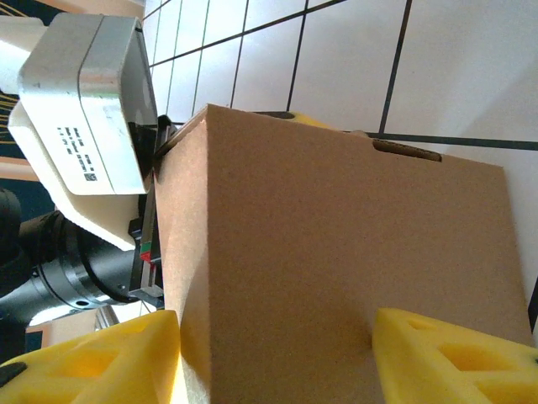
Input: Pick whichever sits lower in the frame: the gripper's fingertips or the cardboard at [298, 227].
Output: the gripper's fingertips
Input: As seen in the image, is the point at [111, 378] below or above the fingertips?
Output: below
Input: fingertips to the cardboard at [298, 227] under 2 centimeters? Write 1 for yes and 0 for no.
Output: 0
